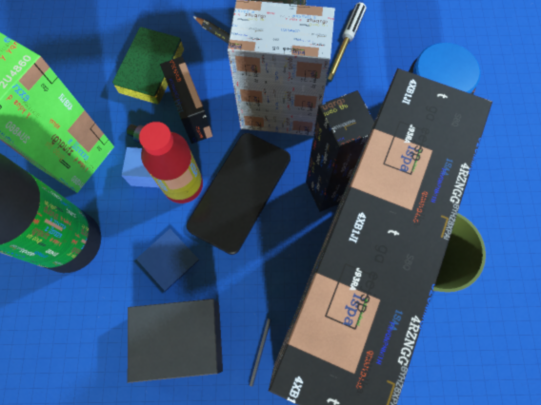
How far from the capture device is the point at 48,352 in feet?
1.693

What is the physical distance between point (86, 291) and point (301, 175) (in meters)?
0.290

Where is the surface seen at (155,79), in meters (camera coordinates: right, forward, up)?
(-0.148, 0.590, 0.159)

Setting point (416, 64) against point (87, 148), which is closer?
point (416, 64)

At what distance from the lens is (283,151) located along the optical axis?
576mm

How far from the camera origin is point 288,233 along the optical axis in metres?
0.553

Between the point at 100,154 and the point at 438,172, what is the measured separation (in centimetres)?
44.5

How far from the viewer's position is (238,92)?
509 mm

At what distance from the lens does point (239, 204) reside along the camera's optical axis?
556 millimetres

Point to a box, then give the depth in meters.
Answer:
(382, 255), 0.234 meters

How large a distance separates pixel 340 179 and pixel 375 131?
0.688ft

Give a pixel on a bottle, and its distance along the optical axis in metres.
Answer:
(170, 163), 0.465 metres

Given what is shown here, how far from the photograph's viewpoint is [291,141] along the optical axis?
589 millimetres

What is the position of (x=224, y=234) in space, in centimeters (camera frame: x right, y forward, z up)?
(-5.5, 54.5, -3.8)

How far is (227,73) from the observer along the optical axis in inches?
24.45

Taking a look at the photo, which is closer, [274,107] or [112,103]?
[274,107]

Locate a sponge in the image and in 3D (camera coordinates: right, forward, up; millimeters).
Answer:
[145,65], at (-163, 597, 179)

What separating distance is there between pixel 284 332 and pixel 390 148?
0.323 metres

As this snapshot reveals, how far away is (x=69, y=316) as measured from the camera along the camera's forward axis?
52.8cm
